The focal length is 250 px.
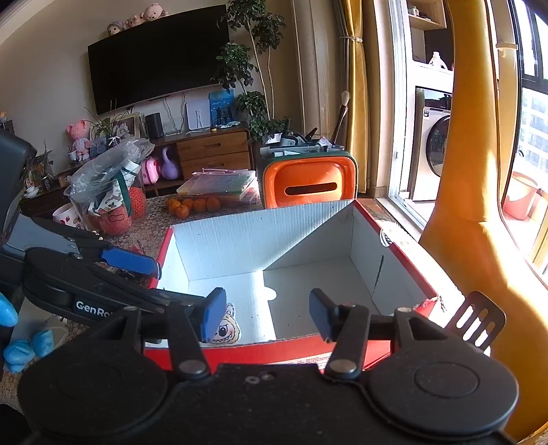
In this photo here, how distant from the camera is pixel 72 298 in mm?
96

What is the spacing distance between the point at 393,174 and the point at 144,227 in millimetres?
1518

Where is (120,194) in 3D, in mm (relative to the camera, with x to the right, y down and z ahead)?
(-349, -91, 527)

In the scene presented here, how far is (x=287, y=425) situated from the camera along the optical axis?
0.129ft

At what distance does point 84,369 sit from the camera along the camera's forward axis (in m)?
0.045

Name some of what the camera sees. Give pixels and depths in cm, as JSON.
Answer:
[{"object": "black slotted spatula", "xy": [477, 320], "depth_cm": 18.6}]

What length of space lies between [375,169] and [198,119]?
140.0 cm

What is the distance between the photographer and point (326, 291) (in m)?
0.356

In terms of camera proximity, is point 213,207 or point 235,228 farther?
point 213,207

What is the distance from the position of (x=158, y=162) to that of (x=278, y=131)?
923 mm

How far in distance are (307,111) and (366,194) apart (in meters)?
0.710

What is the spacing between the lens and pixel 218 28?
1393 mm

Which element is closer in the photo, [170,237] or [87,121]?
[170,237]

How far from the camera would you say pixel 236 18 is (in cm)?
127.6

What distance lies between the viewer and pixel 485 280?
39.1 centimetres

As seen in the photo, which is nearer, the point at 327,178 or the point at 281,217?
the point at 281,217

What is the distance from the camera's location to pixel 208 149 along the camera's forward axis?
1673mm

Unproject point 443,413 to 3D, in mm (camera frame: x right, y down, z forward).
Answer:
(37, 38, 33)
